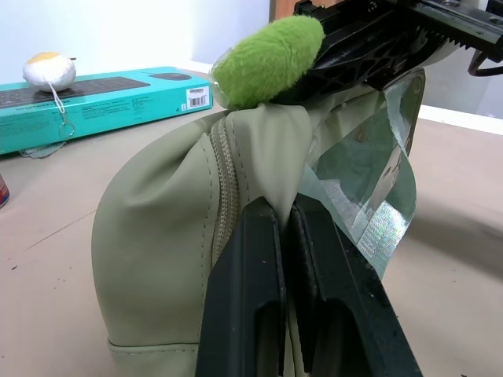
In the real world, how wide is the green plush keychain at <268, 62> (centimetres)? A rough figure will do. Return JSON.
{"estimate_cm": 2}

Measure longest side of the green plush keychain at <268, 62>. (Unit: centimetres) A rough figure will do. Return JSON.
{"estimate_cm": 4}

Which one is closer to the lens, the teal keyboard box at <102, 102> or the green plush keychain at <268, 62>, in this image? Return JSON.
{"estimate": "green plush keychain"}

